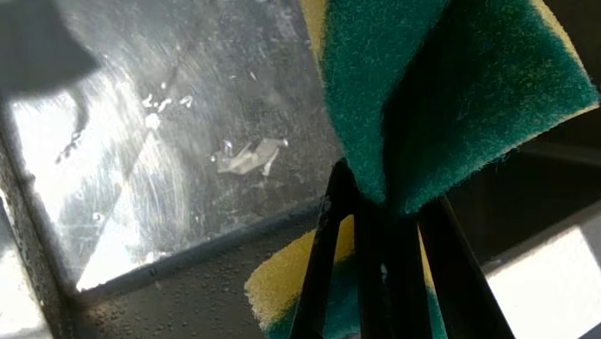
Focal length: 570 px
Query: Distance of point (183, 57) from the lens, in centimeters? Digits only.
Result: 49.1
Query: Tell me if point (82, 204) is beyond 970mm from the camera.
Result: Nope.
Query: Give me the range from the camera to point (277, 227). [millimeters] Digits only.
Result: 541
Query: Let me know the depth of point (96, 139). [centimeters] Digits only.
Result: 46.0
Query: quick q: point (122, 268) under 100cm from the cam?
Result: Yep.
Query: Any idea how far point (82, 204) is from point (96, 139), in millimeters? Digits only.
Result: 52
